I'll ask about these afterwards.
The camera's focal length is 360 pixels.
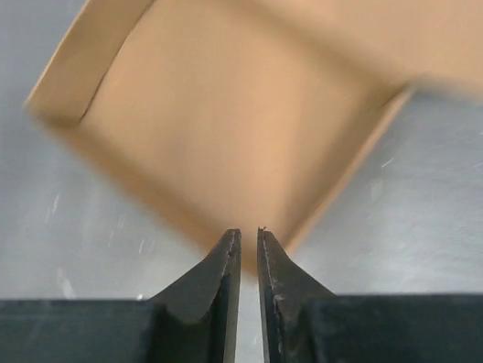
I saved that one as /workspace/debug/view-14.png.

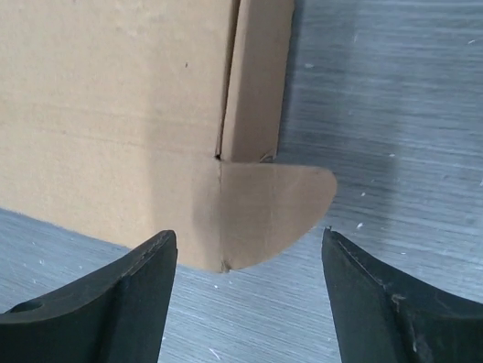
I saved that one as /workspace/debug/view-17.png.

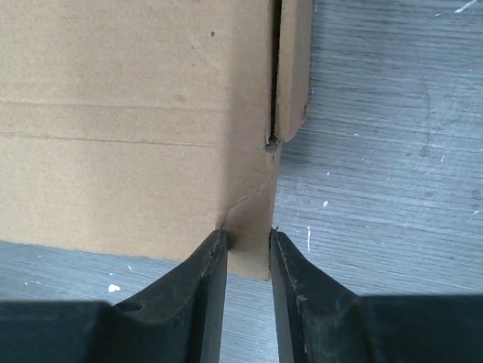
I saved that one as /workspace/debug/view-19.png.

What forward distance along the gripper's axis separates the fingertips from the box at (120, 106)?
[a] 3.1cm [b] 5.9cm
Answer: a
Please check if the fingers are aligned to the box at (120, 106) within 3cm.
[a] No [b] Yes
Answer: a
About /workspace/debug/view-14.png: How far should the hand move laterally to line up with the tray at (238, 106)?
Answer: left 1.0cm
